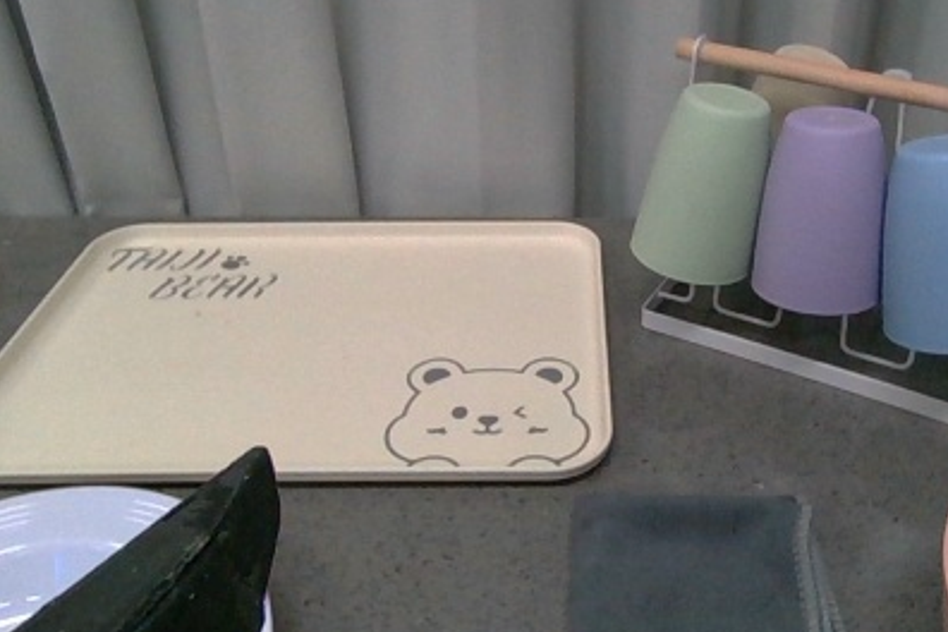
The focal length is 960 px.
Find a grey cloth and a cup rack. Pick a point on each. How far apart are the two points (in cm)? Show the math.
Grey cloth: at (702, 611), depth ≈ 43.3 cm
Cup rack: at (846, 353), depth ≈ 60.4 cm
Offset in the image plane ≈ 15.2 cm
Depth offset = 60.4 − 43.3 = 17.1 cm
Straight-line distance = √(offset in the image plane² + depth offset²) = √(15.2² + 17.1²) = 22.9 cm
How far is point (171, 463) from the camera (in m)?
0.529
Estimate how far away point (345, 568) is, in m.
0.466
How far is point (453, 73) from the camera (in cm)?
71.2
